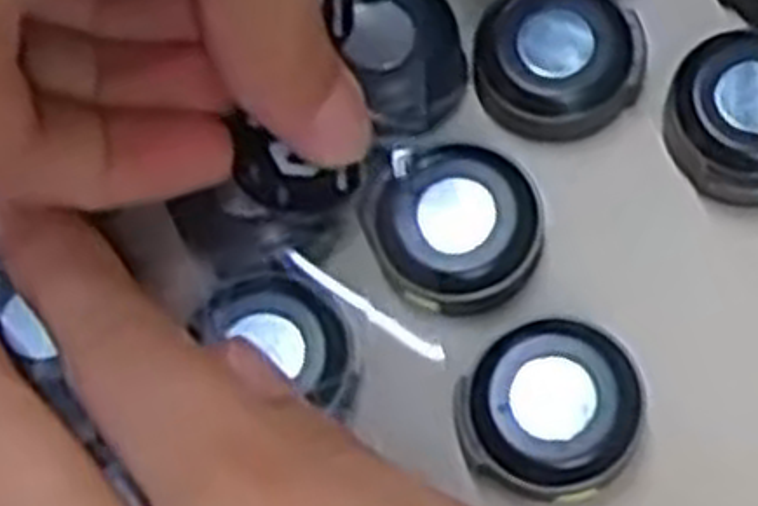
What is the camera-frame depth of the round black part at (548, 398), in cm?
21.6
